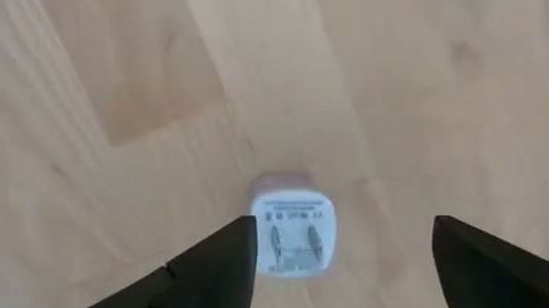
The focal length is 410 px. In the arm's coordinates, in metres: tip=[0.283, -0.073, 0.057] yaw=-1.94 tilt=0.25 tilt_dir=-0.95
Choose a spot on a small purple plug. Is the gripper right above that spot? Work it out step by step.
Small purple plug: at (297, 236)
Going straight down, the gripper lands at: (328, 207)
Gap right in the picture: about -0.010 m
Gap up in the picture: about -0.009 m
Picture right, in the arm's axes = (cos(yaw), sin(yaw)) = (cos(-1.94), sin(-1.94)) = (-0.361, -0.933)
Picture up, in the arm's axes = (-sin(yaw), cos(yaw)) = (0.933, -0.361)
Move = gap right * picture right + gap up * picture up = -0.010 * (-0.361, -0.933) + (-0.009) * (0.933, -0.361) = (-0.005, 0.013) m
Goal = tip + move = (0.283, -0.073) + (-0.005, 0.013) = (0.278, -0.060) m
Length of the move = sqrt((-0.005)^2 + 0.013^2) = 0.014 m
Lined up (within 0.02 m)? 0.014 < 0.02, so yes
